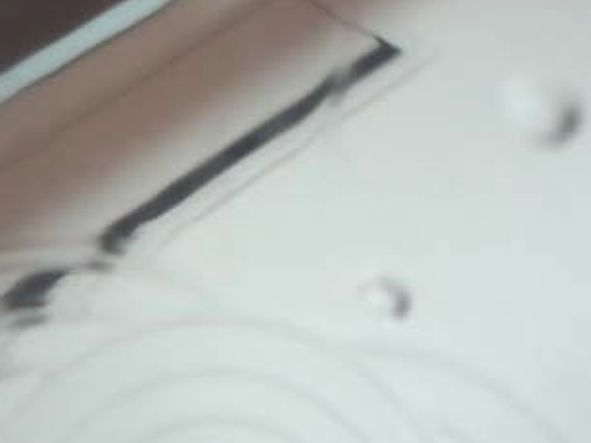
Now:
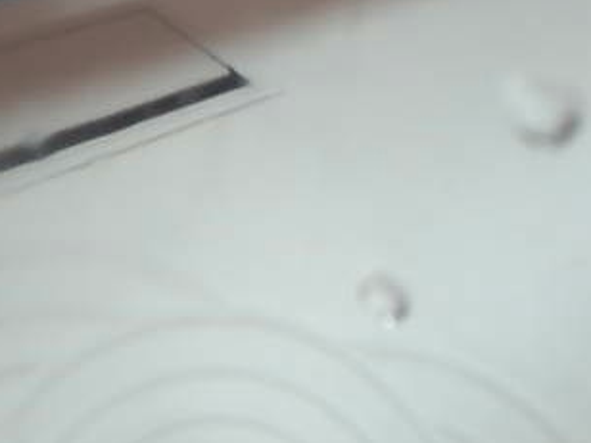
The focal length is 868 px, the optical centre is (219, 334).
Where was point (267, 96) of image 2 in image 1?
[417, 66]
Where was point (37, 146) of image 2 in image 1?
[183, 181]
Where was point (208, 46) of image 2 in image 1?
[352, 17]
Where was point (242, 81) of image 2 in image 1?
[394, 50]
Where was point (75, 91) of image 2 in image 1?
[217, 107]
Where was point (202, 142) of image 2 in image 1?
[351, 138]
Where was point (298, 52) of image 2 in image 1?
out of view
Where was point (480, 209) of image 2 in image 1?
out of view
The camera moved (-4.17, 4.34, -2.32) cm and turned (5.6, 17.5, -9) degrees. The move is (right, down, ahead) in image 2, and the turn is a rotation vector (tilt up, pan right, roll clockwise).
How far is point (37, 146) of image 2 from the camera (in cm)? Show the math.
In image 1: (183, 181)
Lens distortion: small
Without the rotation = (183, 181) rotated by (-5.6, -17.5, 9) degrees = (-72, 236)
Parallax in x = -72 - 37 = -109 px
Pixels from centre = -72 - 219 = -291 px
Depth = (focal length * move right - pixels from centre * move ahead) / parallax = (868 * (-4.17) - (-291) * (-2.32)) / (-109) = (-3619.56 - 675.12) / (-109) = -4294.68 / (-109) = 39.4 cm
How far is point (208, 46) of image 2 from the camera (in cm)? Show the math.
In image 1: (352, 17)
Lens distortion: small
Without the rotation = (352, 17) rotated by (-5.6, -17.5, 9) degrees = (126, 115)
Parallax in x = 126 - 208 = -82 px
Pixels from centre = 126 - 219 = -93 px
Depth = (focal length * move right - pixels from centre * move ahead) / parallax = (868 * (-4.17) - (-93) * (-2.32)) / (-82) = (-3619.56 - 215.76) / (-82) = -3835.32 / (-82) = 46.8 cm
